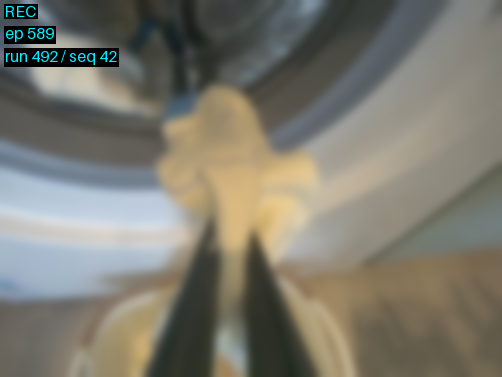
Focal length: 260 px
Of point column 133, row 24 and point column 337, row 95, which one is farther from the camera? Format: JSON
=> {"estimate": "point column 133, row 24"}
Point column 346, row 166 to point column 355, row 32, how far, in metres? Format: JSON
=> {"estimate_m": 0.102}
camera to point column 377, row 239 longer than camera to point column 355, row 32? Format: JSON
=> {"estimate": true}
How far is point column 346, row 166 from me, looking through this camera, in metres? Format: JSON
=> {"estimate_m": 0.227}
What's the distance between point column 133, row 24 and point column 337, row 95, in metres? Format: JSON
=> {"estimate_m": 0.411}
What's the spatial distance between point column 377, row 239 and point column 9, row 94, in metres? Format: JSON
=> {"estimate_m": 0.419}
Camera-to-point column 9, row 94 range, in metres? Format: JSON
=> {"estimate_m": 0.179}
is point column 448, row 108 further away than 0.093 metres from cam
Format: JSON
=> {"estimate": true}
